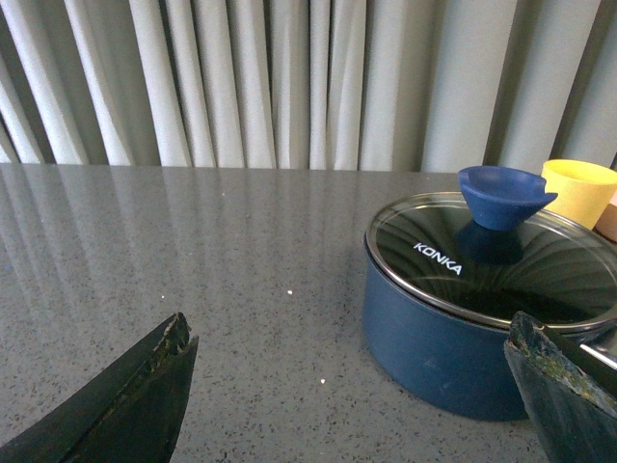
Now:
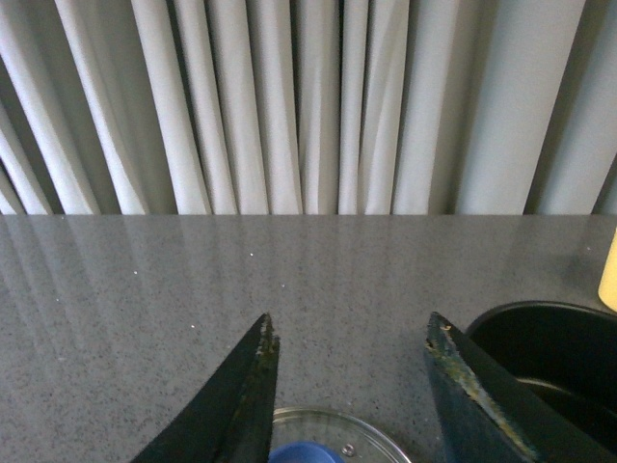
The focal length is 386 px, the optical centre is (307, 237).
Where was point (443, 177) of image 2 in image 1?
[407, 136]
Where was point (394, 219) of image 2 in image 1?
[361, 175]
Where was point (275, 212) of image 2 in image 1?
[250, 165]
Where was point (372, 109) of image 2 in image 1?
[337, 66]
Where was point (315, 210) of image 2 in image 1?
[288, 165]
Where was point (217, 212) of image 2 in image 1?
[196, 164]
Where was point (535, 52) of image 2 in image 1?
[483, 14]
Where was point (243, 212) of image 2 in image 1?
[220, 165]
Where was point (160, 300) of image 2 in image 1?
[137, 226]
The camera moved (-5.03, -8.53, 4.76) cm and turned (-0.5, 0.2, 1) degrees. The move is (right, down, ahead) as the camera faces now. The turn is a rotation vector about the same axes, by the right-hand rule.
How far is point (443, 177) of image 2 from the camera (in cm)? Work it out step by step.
Match in image 1: (407, 136)
Lens distortion: small
Corrected for the turn = (407, 136) rotated by (0.5, -0.2, -1) degrees = (404, 131)
Disparity in y = 131 - 177 = -46 px
Pixels from centre = 131 - 237 = -106 px
Depth = (focal length * move down - pixels from centre * move ahead) / disparity = (386 * (-8.53) - (-106) * 4.76) / (-46) = (-3292.58 - (-504.56)) / (-46) = -2788.02 / (-46) = 60.6 cm
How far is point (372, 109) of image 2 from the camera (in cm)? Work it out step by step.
Match in image 1: (337, 66)
Lens distortion: small
Corrected for the turn = (337, 66) rotated by (0.5, -0.2, -1) degrees = (333, 62)
Disparity in y = 62 - 109 = -47 px
Pixels from centre = 62 - 237 = -175 px
Depth = (focal length * move down - pixels from centre * move ahead) / disparity = (386 * (-8.53) - (-175) * 4.76) / (-47) = (-3292.58 - (-833)) / (-47) = -2459.58 / (-47) = 52.3 cm
